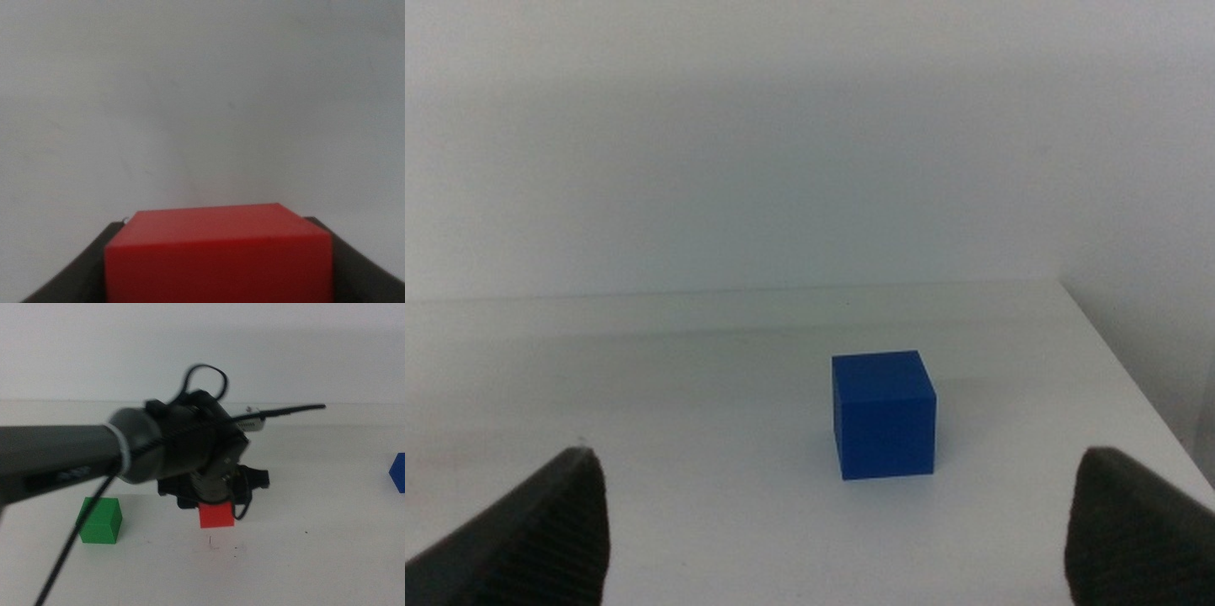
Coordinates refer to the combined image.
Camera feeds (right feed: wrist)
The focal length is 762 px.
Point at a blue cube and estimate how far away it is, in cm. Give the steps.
Pixel: (886, 414)
Edges: (881, 354), (890, 476)
Apparent size = sqrt((890 - 881)**2 + (476 - 354)**2) = 122 px
Physical size ~ 6.7 cm
Distance = focal length * physical size / apparent size = 762 * 6.7 / 122 = 41.8 cm
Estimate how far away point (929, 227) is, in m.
0.65
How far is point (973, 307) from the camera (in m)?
0.62
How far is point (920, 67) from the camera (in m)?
0.59
